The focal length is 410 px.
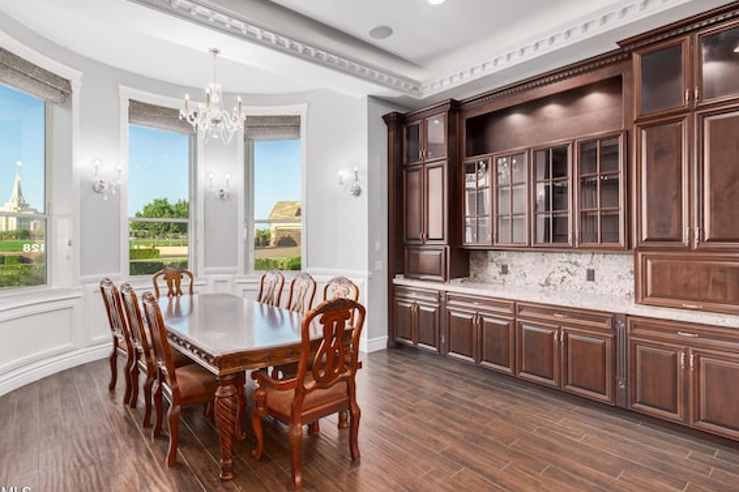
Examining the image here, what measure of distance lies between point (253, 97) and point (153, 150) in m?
1.59

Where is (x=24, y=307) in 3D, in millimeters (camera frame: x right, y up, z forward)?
(-3355, -594, 3853)

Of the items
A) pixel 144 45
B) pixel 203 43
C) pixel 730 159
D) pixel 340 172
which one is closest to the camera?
pixel 730 159

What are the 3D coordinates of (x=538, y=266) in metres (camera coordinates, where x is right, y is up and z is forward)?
(1.81, -0.22, 4.42)

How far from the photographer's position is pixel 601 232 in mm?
3631

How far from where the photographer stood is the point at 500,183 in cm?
440

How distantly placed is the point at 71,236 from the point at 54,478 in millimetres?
2915

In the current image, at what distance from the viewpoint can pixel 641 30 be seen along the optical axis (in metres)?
3.38

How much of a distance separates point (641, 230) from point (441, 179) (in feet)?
6.94

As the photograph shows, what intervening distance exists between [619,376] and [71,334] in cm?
538

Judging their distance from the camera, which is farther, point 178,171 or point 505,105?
point 178,171

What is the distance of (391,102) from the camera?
5242mm

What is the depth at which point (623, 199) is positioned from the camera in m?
3.47

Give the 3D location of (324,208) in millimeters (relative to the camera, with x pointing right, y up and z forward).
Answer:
(-630, 529, 5612)

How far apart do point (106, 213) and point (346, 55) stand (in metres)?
3.39

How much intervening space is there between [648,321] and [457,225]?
216 cm

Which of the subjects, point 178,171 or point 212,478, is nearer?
point 212,478

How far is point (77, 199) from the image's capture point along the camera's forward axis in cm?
445

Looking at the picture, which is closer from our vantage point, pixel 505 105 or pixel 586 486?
pixel 586 486

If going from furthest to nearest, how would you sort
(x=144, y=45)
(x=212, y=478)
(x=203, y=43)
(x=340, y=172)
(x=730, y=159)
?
(x=340, y=172)
(x=144, y=45)
(x=203, y=43)
(x=730, y=159)
(x=212, y=478)

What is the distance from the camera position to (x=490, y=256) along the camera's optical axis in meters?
4.86

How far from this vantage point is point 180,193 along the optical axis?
5.61m

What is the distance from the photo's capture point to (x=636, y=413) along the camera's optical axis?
3.23m
